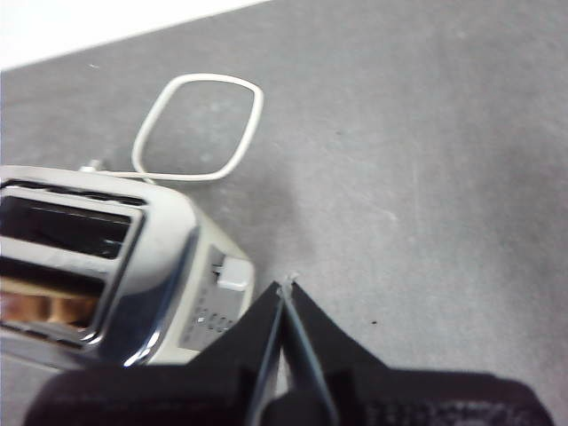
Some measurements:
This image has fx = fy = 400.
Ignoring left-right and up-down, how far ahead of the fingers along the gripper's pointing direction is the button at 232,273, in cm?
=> 17.9 centimeters.
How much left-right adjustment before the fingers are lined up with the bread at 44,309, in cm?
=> Left 17.0 centimeters.
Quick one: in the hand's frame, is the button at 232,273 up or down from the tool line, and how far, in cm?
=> Down 9.8 centimeters.
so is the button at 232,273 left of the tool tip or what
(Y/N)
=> Y.
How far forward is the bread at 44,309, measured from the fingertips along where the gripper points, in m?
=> 0.120 meters.
